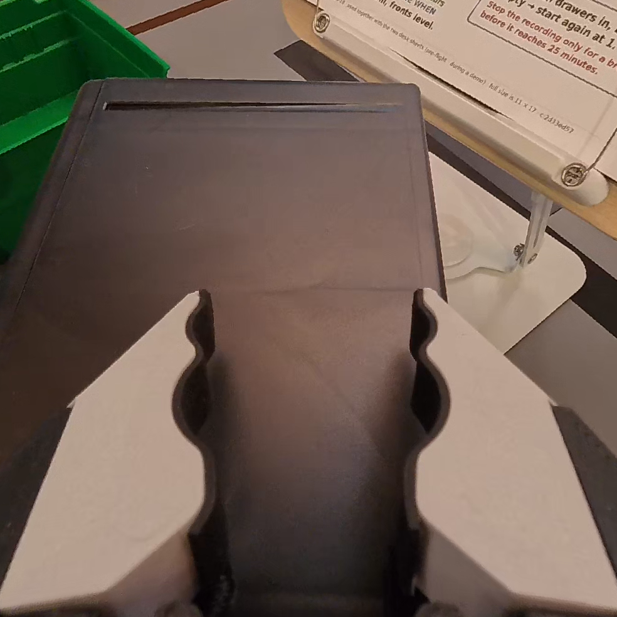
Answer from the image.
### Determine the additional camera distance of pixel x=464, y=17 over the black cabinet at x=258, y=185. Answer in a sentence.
The additional distance from the camera to pixel x=464, y=17, beyond the black cabinet at x=258, y=185, is 4.1 inches.

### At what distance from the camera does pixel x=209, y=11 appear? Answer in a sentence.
Along the camera's viewing axis, pixel x=209, y=11 is 27.6 inches out.

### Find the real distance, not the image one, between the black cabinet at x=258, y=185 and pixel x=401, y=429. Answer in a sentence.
The segment joining the black cabinet at x=258, y=185 and pixel x=401, y=429 has a length of 4.3 inches.

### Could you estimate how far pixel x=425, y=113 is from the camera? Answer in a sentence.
The distance between the lens and pixel x=425, y=113 is 12.6 inches.

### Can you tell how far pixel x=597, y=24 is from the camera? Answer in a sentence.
The range from the camera to pixel x=597, y=24 is 10.6 inches.

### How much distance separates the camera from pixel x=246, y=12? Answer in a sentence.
Pixel x=246, y=12 sits 27.5 inches from the camera.

